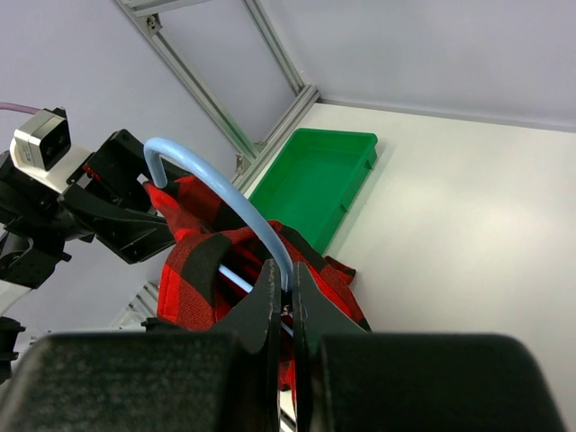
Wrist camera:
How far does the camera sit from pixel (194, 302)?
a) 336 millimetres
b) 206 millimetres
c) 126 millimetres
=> b)
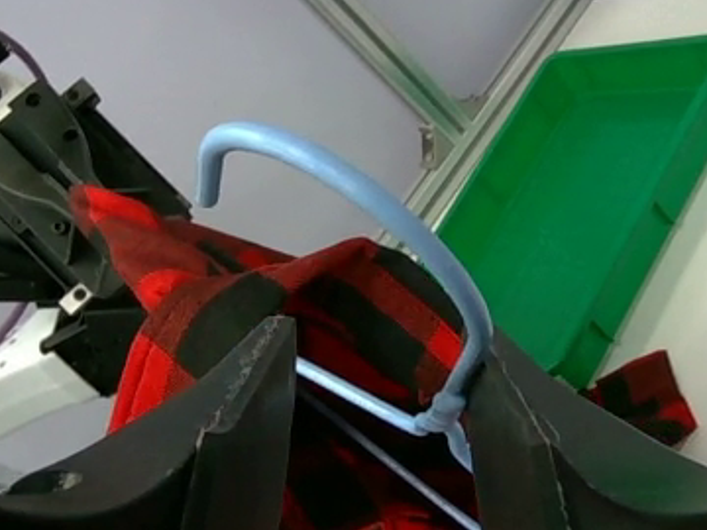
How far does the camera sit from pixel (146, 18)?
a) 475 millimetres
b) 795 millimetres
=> b)
